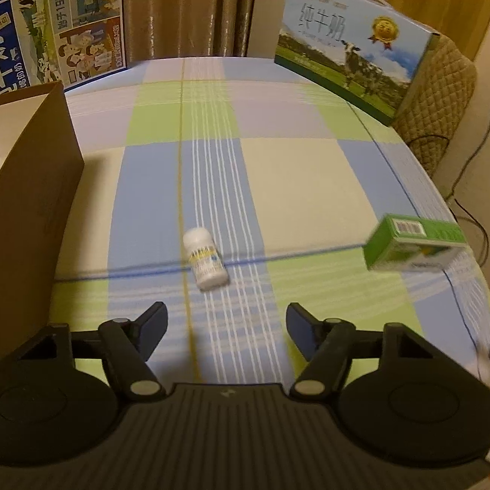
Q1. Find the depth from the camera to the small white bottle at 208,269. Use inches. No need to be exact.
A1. I'd estimate 9 in.

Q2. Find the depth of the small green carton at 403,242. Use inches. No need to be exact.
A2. I'd estimate 9 in.

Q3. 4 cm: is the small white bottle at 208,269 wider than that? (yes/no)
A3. no

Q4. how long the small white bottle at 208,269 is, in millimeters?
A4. 52 mm end to end.

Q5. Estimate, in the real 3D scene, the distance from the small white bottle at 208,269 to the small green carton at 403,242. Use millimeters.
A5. It's about 175 mm.

